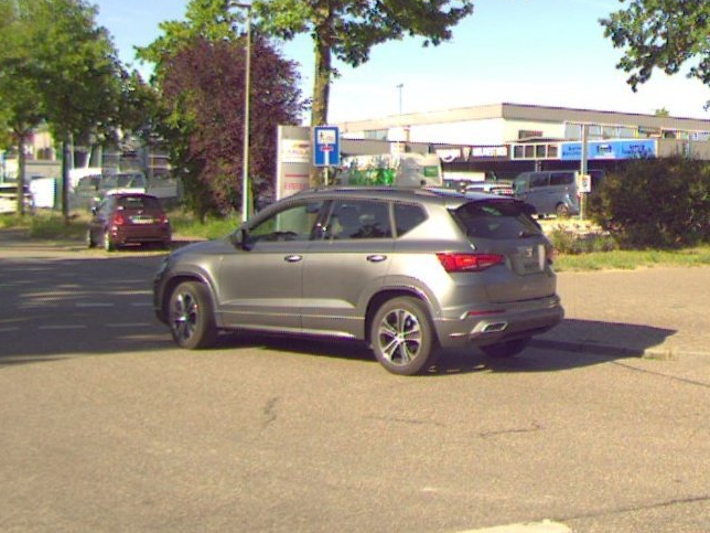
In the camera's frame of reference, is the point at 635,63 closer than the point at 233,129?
Yes

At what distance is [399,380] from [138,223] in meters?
21.8

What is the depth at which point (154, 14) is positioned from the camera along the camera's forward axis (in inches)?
1528

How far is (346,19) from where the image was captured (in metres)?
20.7

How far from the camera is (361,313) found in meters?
9.73

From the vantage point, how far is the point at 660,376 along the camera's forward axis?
9030 millimetres

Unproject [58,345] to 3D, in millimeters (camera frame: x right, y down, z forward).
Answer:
(-2723, 703, 11064)

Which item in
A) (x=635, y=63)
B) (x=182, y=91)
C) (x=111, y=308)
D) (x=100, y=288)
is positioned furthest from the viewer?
(x=182, y=91)

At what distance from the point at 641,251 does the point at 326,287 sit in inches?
475

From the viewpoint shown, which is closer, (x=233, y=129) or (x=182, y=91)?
(x=233, y=129)

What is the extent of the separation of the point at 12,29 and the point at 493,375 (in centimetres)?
3462

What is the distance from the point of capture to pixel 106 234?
29.9m

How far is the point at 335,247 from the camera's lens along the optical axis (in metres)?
9.78

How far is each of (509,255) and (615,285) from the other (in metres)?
7.52

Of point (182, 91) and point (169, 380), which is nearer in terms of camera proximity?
point (169, 380)

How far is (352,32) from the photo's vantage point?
19149 mm

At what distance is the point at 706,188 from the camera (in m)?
23.4

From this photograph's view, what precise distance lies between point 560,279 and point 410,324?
1.35 m

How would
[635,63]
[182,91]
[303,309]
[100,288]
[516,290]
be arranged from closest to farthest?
[516,290] → [303,309] → [100,288] → [635,63] → [182,91]

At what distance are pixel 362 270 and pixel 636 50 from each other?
55.8 feet

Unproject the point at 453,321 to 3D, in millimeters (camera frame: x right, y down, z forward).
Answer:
(838, 445, 9164)

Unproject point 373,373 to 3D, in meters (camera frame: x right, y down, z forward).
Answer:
(0.17, 0.85, 9.22)

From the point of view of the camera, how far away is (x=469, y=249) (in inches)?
356
